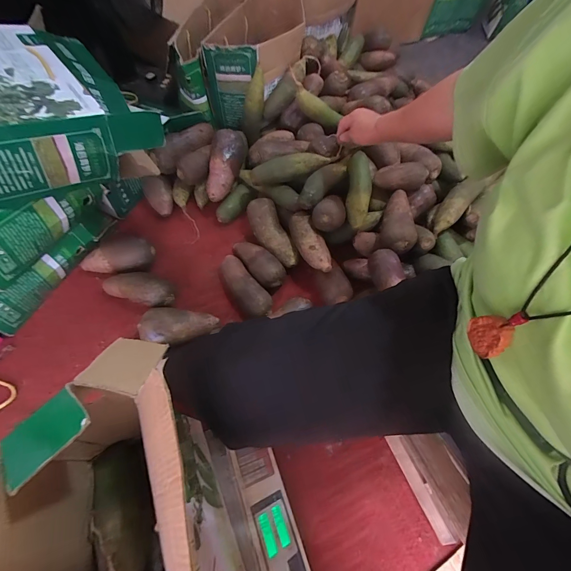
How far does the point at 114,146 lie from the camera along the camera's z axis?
54.8 cm

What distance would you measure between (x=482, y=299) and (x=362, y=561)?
0.535m

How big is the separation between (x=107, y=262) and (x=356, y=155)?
25.27 inches

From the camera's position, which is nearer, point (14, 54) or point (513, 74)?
point (513, 74)

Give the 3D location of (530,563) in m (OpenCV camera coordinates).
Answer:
(0.216, 0.245, 0.280)

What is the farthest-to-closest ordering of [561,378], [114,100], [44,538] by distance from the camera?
[114,100] → [44,538] → [561,378]

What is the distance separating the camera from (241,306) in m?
0.689

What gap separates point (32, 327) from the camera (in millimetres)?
689

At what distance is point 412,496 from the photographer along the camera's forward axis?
23.32 inches

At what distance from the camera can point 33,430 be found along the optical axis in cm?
27.8

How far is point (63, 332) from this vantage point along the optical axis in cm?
69.0

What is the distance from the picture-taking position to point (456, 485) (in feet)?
1.385

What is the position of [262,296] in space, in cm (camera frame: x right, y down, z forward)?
(-5.1, 2.4, 69.9)

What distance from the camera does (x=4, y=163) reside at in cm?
46.8

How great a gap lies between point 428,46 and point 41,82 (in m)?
1.486

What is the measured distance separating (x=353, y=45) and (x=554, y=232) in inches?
47.61

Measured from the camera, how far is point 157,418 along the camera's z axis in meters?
0.234

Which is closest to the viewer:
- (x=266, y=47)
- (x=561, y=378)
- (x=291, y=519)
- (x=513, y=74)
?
(x=561, y=378)

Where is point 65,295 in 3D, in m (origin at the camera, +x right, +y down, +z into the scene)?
(-0.507, 0.022, 0.731)

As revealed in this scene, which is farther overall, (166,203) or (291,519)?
(166,203)

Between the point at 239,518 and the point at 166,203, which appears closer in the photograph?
the point at 239,518

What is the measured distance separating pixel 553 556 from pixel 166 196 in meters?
0.902

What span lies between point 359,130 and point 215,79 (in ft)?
1.557
